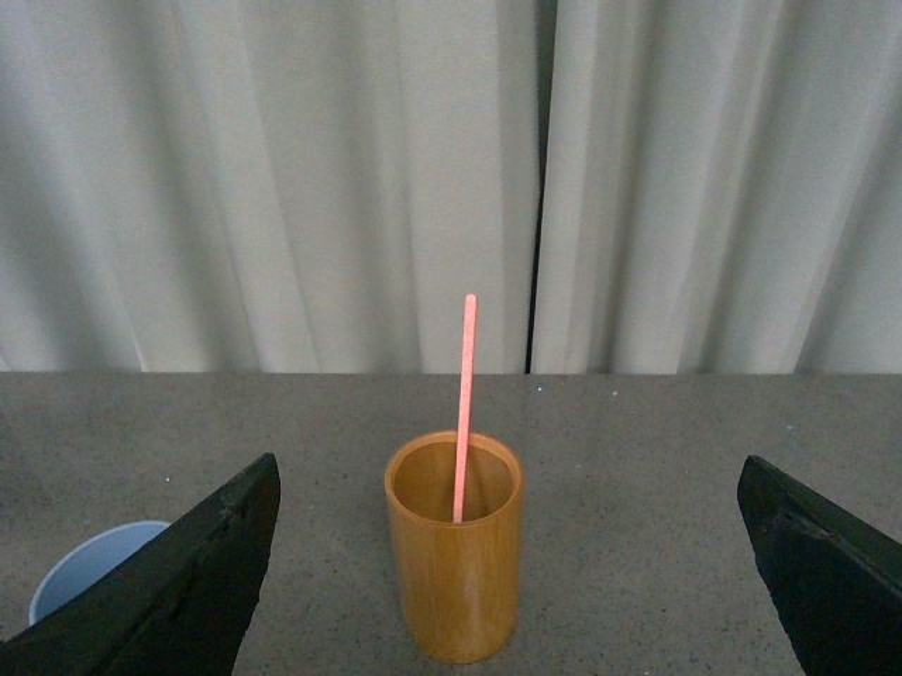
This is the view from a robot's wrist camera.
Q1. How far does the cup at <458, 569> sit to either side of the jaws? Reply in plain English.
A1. My estimate is 5 mm to the left.

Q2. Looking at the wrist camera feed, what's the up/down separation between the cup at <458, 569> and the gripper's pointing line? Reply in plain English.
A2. Approximately 190 mm down.

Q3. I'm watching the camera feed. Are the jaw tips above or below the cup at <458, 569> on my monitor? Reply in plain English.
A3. The jaw tips appear above the cup at <458, 569> in the photo.

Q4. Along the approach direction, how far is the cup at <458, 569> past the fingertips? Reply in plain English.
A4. About 128 mm, forward only.

